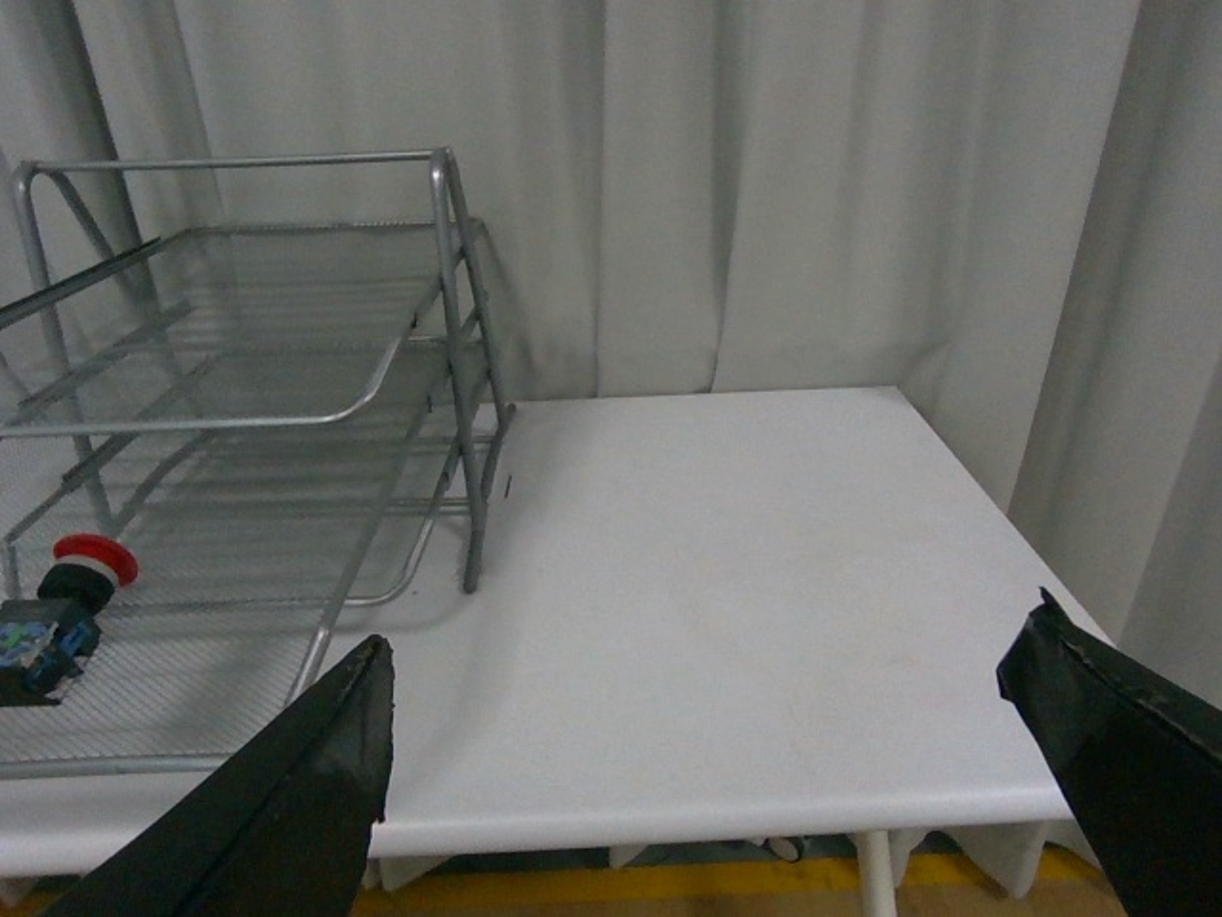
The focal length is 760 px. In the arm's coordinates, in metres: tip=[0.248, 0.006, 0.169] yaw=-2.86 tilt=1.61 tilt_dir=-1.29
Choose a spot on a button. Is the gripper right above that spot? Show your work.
Button: at (62, 612)
Going straight down, the gripper lands: below the picture
Error right in the picture ≈ -0.301 m
Error up in the picture ≈ 0.233 m
Picture right, in the arm's axes = (cos(yaw), sin(yaw)) = (cos(-2.86), sin(-2.86)) = (-0.961, -0.278)
Picture up, in the arm's axes = (-sin(yaw), cos(yaw)) = (0.278, -0.961)
Move = error right × picture right + error up × picture up = -0.301 × (-0.961, -0.278) + 0.233 × (0.278, -0.961) = (0.354, -0.140) m
Target = tip + move = (0.248, 0.006) + (0.354, -0.140) = (0.602, -0.134) m
Distance to move = √(0.354² + (-0.140)²) = 0.381 m
Lined up (within 0.02 m)? 0.381 ≥ 0.02, so no
